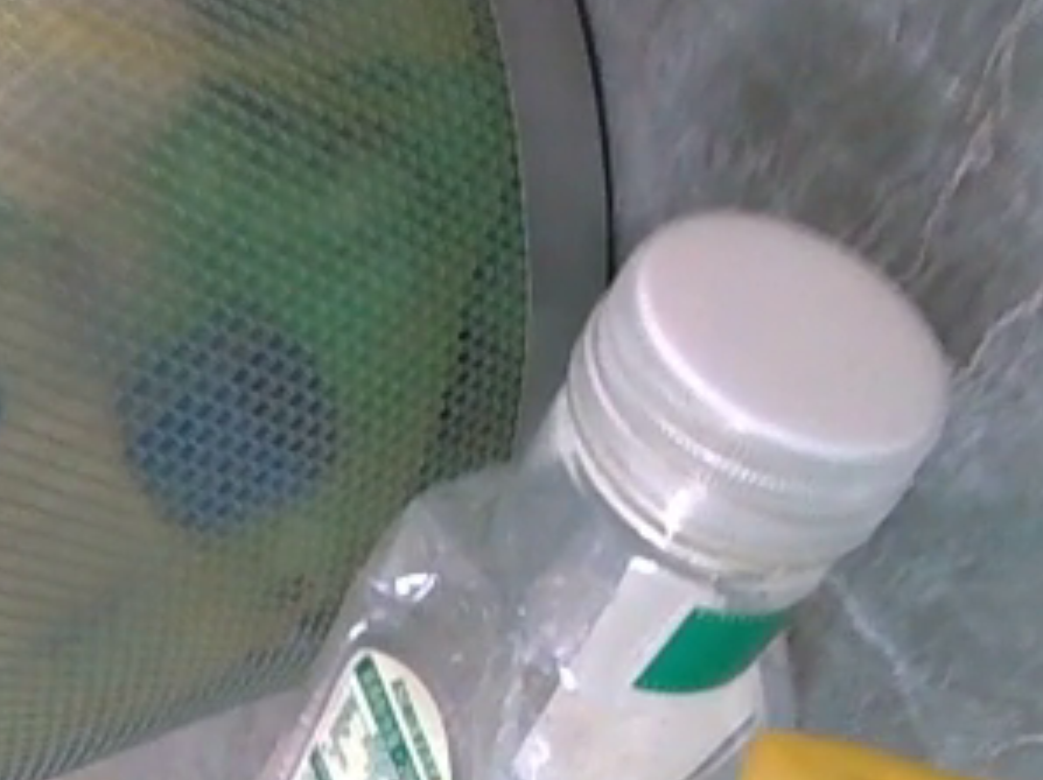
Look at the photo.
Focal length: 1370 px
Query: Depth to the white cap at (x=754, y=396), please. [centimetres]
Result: Around 14.6cm.
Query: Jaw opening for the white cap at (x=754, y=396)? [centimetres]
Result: Around 3.8cm.
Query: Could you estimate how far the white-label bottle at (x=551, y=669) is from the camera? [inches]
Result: Around 7.1in.
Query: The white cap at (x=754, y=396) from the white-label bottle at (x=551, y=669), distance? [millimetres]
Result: Around 54mm.
